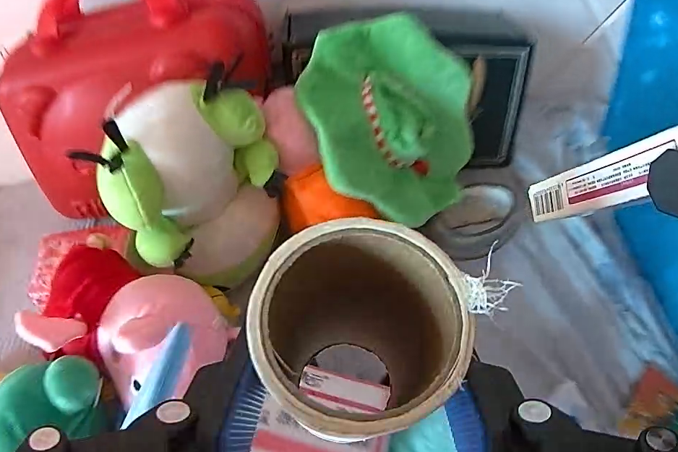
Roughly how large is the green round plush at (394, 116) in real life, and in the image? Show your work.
True size ≈ 20.7 cm
Edge pixels: (357, 22), (434, 215)
Size in the image = √((434 − 357)² + (215 − 22)²) = 208 px
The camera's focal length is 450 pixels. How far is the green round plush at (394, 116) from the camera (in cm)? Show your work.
Distance = focal length × true size ÷ size in the image = 450 × 20.7 ÷ 208 = 44.8 cm
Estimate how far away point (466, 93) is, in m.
0.459
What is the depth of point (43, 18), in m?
0.327
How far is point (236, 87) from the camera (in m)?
0.348
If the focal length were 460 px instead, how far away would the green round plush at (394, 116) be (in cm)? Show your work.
Distance = focal length × true size ÷ size in the image = 460 × 20.7 ÷ 208 = 45.8 cm
